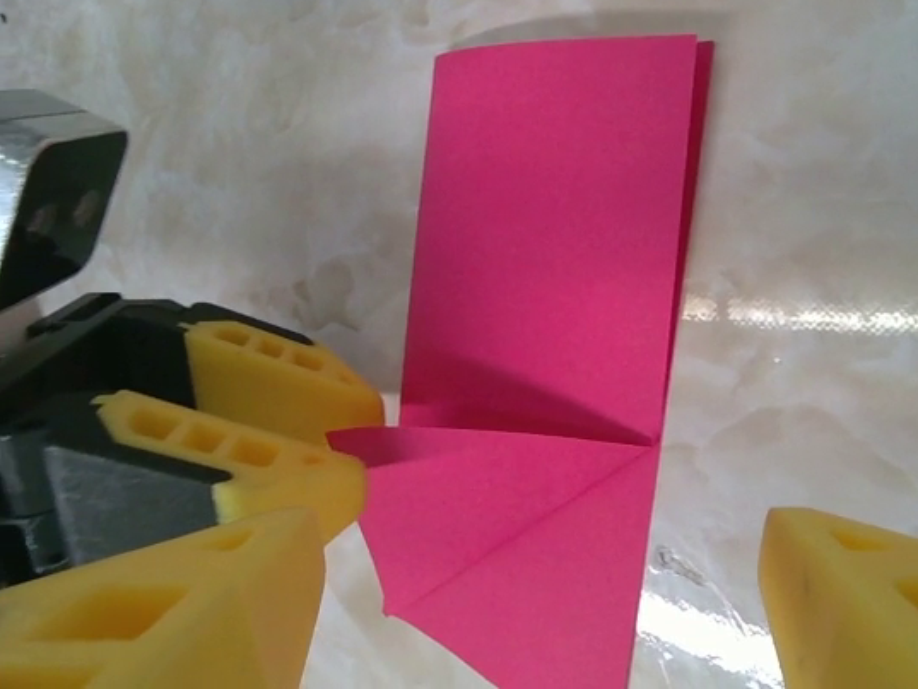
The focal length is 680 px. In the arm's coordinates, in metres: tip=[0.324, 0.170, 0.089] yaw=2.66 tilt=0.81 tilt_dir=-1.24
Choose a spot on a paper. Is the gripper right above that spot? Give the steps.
Paper: pixel (513, 476)
Where the gripper would land: (750, 456)
Offset right in the image ≈ -0.066 m
Offset up in the image ≈ -0.012 m
Image right, in the arm's axes = (cos(yaw), sin(yaw)) = (cos(2.66), sin(2.66)) = (-0.886, 0.463)
Image up, in the arm's axes = (-sin(yaw), cos(yaw)) = (-0.463, -0.886)
Move = offset right × image right + offset up × image up = -0.066 × (-0.886, 0.463) + (-0.012) × (-0.463, -0.886) = (0.064, -0.020) m
New position = tip + move = (0.324, 0.170) + (0.064, -0.020) = (0.388, 0.150) m
Distance to move = √(0.064² + (-0.020)²) = 0.067 m
Lined up (within 0.02 m)? 0.067 ≥ 0.02, so no
